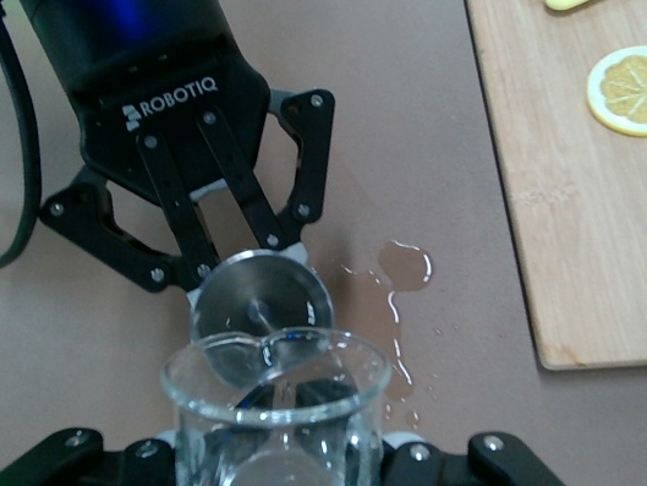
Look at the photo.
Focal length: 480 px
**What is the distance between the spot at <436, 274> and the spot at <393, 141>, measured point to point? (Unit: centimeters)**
10.1

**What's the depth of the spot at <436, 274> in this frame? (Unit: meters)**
0.283

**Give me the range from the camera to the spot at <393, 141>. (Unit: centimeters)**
32.6

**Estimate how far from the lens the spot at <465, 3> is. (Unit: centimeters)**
35.0

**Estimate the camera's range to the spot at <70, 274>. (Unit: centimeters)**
37.7

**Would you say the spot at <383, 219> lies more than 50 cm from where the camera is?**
No.

